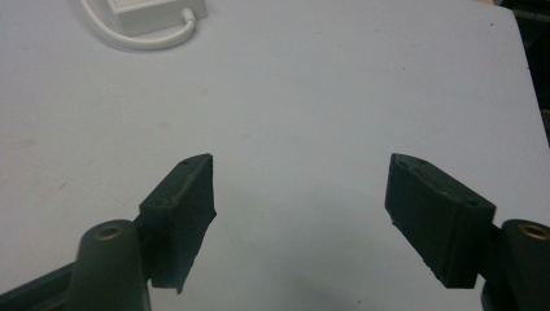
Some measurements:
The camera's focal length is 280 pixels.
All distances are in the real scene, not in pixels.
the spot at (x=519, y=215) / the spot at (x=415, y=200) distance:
13 cm
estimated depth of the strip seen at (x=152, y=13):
27 cm
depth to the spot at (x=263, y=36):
28 cm
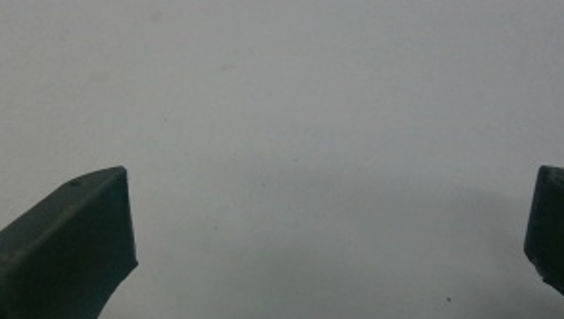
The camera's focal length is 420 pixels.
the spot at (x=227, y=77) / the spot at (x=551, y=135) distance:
12 cm
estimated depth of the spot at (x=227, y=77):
17 cm
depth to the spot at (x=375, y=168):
14 cm
